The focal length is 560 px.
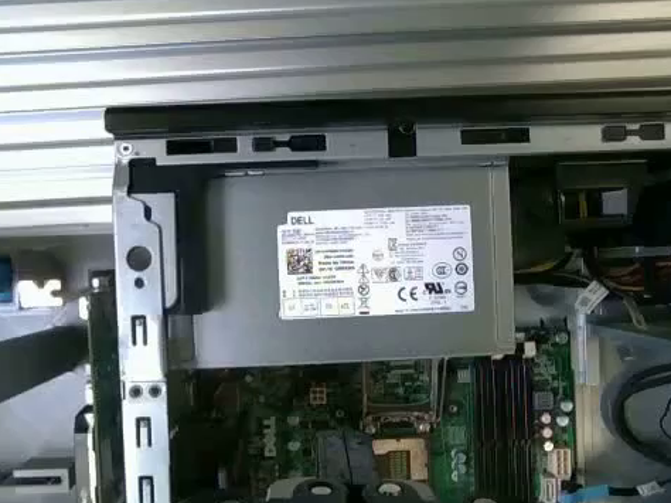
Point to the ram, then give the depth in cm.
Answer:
[102, 354], 29.7 cm

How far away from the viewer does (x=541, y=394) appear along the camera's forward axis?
14.43 inches

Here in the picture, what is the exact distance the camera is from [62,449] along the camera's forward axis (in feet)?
1.167

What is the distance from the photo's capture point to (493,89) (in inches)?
15.29

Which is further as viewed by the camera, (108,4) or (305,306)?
(108,4)

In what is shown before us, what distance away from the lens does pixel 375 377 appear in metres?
0.365

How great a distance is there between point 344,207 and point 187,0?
23.9 centimetres

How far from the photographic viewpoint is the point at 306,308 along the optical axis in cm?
22.2

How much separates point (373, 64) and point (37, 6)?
0.230m

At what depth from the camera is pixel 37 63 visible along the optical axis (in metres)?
0.371

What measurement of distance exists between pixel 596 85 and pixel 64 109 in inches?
14.23

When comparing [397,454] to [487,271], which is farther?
[397,454]

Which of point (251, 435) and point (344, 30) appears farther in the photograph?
point (344, 30)

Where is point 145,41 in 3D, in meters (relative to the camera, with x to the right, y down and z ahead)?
(-0.129, -0.141, 0.376)

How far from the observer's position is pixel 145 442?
0.201 m

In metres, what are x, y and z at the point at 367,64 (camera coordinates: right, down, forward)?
(0.021, -0.126, 0.384)

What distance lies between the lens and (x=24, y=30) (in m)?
0.371

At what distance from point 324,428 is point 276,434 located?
3.2 centimetres
